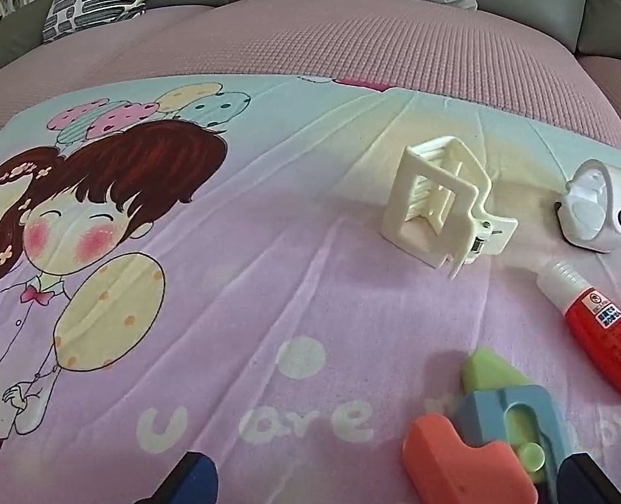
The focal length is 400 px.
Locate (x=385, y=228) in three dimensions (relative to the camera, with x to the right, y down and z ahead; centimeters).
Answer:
(3.4, -1.1, 18.5)

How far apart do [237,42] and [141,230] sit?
35.2cm

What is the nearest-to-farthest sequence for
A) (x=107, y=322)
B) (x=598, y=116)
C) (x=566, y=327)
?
(x=566, y=327), (x=107, y=322), (x=598, y=116)

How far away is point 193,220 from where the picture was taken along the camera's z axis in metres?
0.205

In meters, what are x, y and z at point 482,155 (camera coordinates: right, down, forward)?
(0.106, -0.066, 0.237)

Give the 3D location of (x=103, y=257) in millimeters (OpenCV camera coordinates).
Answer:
(-111, -3, 197)

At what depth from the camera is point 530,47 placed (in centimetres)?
47.0

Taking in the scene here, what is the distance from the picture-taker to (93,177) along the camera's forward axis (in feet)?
0.804

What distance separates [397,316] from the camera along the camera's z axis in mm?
159

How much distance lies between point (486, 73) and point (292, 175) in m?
0.280

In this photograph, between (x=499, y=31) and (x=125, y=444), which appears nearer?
(x=125, y=444)

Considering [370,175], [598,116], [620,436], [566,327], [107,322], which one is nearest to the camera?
[620,436]

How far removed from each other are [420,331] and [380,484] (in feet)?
0.207

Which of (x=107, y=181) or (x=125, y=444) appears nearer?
(x=125, y=444)

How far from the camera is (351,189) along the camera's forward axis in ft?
0.699

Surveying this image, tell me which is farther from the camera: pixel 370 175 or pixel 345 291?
pixel 370 175

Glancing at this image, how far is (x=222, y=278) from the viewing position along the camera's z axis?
178mm

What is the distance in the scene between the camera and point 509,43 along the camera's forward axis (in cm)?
46.2

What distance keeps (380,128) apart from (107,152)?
19.3cm

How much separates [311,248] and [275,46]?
342 millimetres

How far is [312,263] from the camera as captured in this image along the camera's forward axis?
0.590 feet

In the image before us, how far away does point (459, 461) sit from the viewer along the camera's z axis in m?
0.102

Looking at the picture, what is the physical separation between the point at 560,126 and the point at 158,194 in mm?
346
